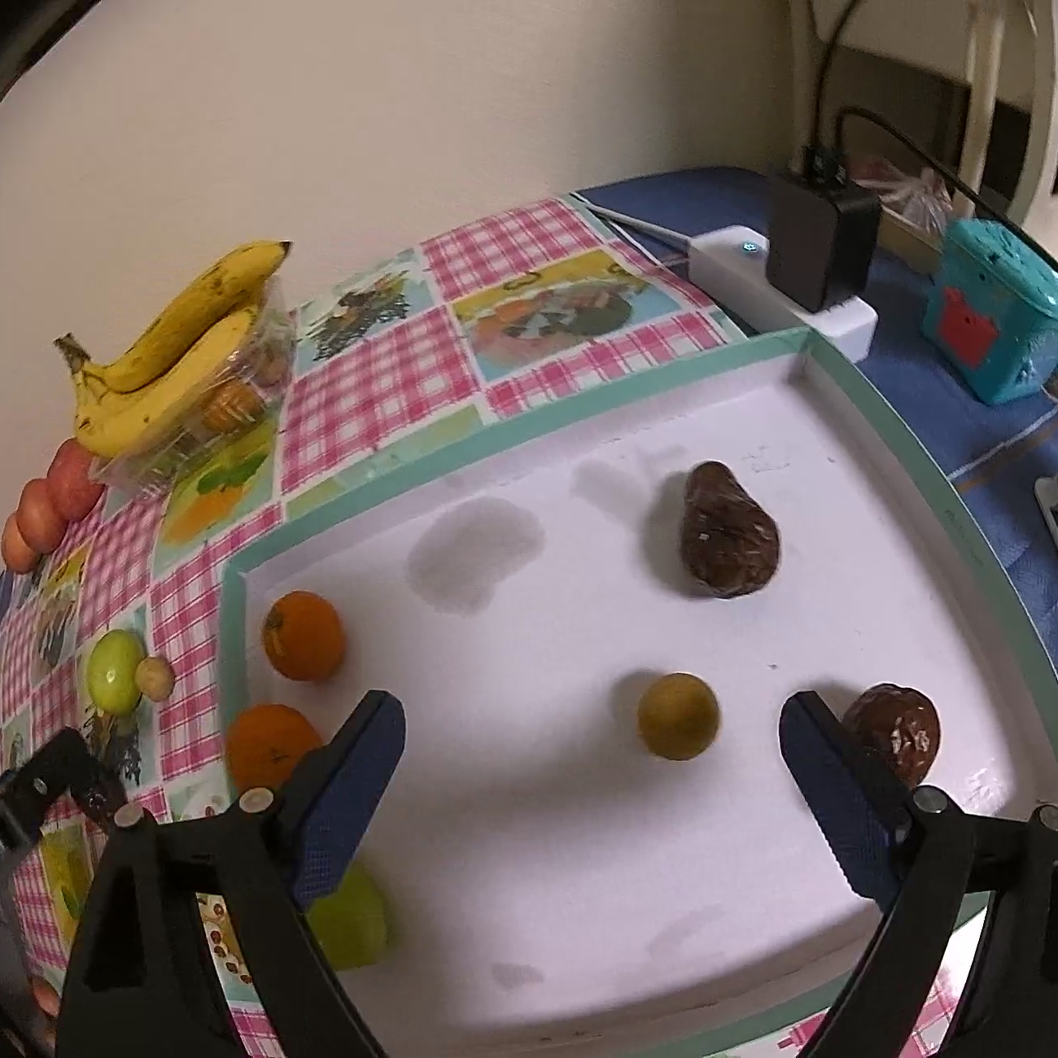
After swapping the small round yellow-brown fruit at column 679, row 717 with the green fruit at column 351, row 924, is the green fruit at column 351, row 924 on the left or right side of the small round yellow-brown fruit at column 679, row 717, as seen by the camera?
Right.
To guide a person at the camera from the green fruit at column 351, row 924 to the dark brown pear-shaped fruit at column 727, row 531, do I say go right or left?
Right.
In a mirror-image copy of this picture, where would the wrinkled dark brown round fruit at column 894, row 735 be relative to the dark brown pear-shaped fruit at column 727, row 531: left or right?
Left.
To start with the leftmost of the two items in the image, which should the arm pick up, the wrinkled dark brown round fruit at column 894, row 735 or the small round yellow-brown fruit at column 679, row 717?
The small round yellow-brown fruit.
